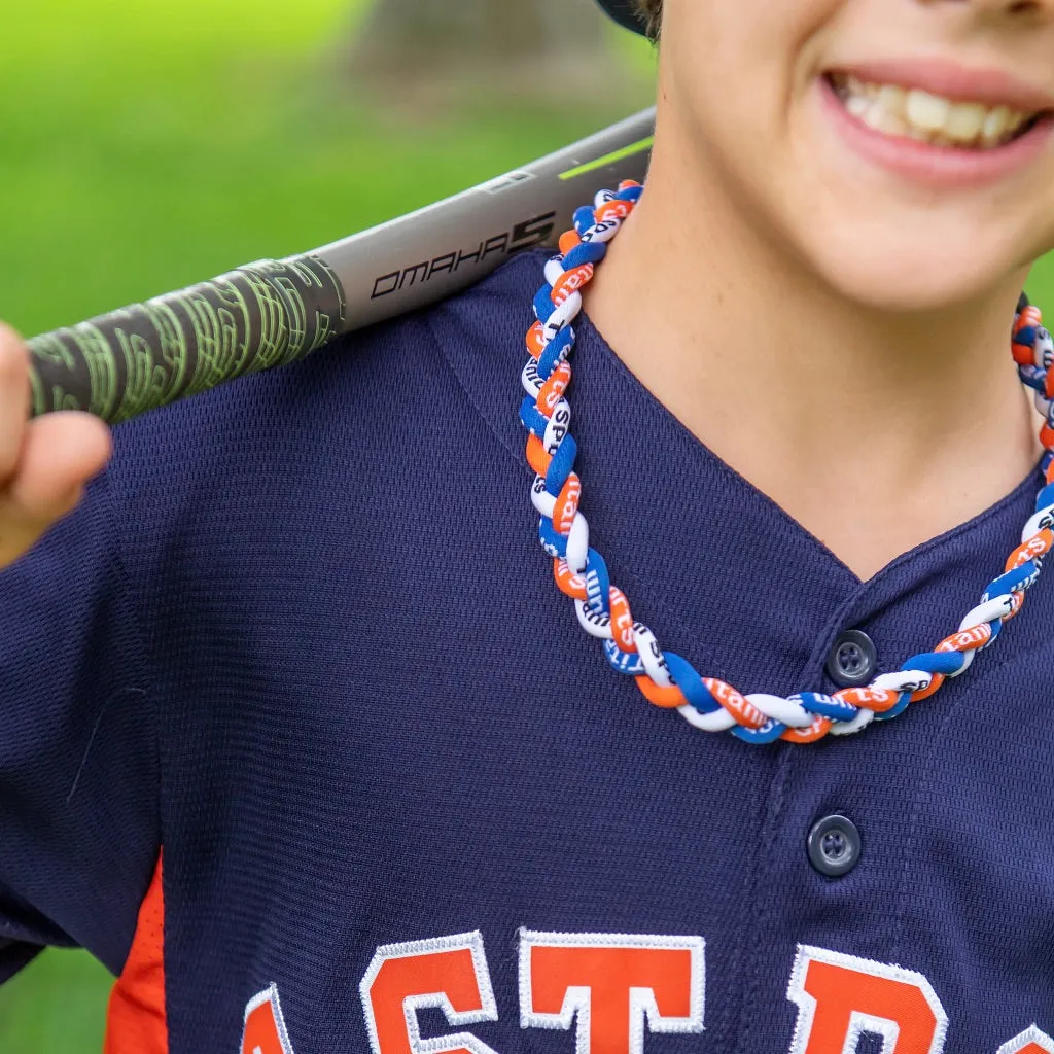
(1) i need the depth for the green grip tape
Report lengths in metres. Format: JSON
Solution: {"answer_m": 1.10}
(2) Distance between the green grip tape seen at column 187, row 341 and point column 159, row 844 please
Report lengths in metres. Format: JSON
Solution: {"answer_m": 0.31}
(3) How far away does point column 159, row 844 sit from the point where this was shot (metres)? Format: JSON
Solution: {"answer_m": 1.30}
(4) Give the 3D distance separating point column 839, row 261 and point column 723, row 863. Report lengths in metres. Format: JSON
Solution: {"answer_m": 0.29}
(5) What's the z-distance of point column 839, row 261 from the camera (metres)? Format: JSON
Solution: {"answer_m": 1.17}
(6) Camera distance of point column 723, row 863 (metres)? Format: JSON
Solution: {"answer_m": 1.21}
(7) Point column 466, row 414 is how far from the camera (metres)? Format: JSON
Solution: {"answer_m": 1.26}
